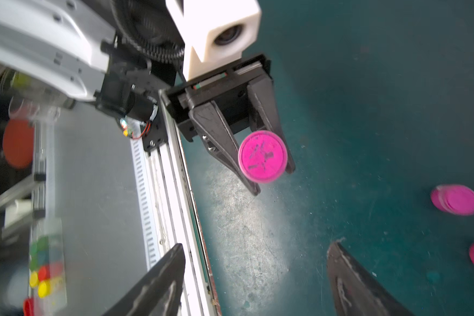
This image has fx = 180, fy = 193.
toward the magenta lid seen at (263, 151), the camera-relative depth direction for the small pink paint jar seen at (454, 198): closer
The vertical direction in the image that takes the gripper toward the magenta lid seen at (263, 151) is up.
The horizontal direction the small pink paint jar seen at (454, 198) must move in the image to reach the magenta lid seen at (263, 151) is left.
